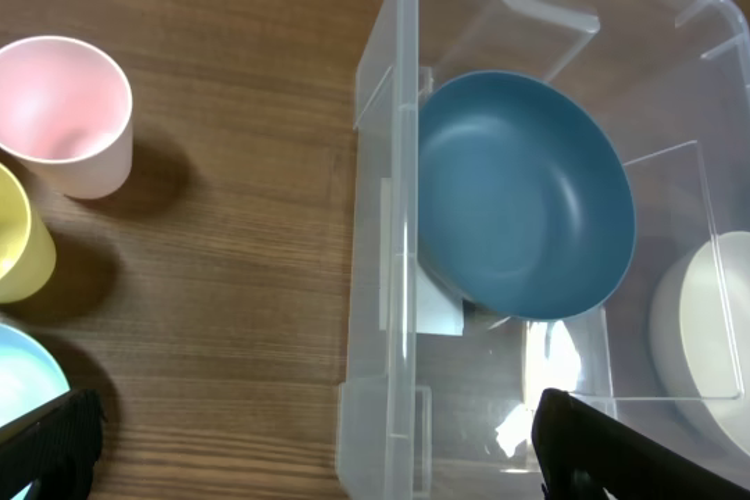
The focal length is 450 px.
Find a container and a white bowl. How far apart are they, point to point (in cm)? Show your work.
Container: at (647, 60), depth: about 36.8 cm
White bowl: at (700, 367), depth: about 31.9 cm
Offset in the image plane: about 24.1 cm
Depth offset = 36.8 - 31.9 = 4.9 cm
Straight-line distance = sqrt(offset in the image plane^2 + depth offset^2) = sqrt(24.1^2 + 4.9^2) = 24.6 cm
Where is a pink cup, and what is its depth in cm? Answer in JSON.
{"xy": [52, 99], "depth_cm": 27.8}
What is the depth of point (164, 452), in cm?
28.4
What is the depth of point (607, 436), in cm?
7.2
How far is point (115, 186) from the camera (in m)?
0.31
